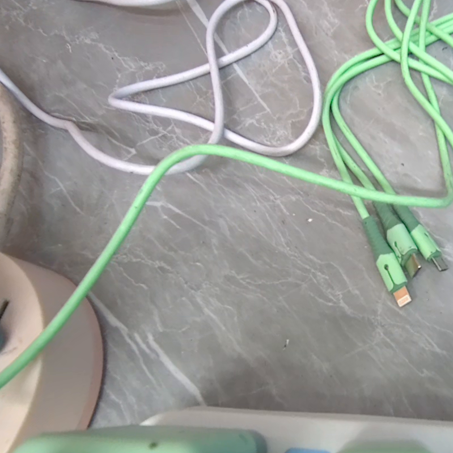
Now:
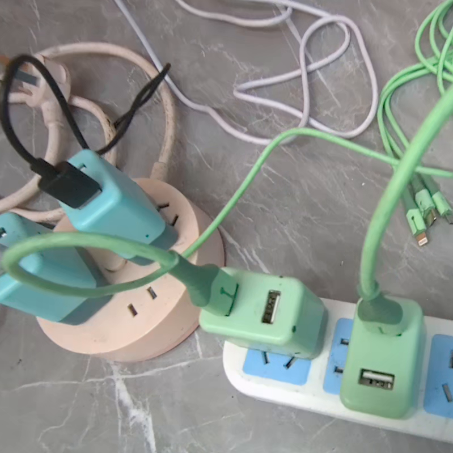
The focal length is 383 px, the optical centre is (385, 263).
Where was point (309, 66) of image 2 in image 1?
[222, 59]
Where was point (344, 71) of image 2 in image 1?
[272, 63]
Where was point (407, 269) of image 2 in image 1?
[384, 343]
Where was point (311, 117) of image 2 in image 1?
[227, 129]
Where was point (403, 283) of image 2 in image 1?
[380, 366]
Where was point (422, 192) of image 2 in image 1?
[396, 228]
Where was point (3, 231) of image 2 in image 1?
out of view
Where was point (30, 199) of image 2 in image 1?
out of view
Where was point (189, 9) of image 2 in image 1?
out of view
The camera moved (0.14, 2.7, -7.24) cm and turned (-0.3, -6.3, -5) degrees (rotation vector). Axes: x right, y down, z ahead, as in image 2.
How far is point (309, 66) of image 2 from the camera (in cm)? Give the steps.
In image 1: (222, 59)
Lens distortion: small, but non-square pixels can throw off triangulation
Depth ≈ 28.6 cm
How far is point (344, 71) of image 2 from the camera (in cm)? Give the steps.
In image 1: (272, 63)
Lens distortion: small, but non-square pixels can throw off triangulation
Depth ≈ 28.5 cm
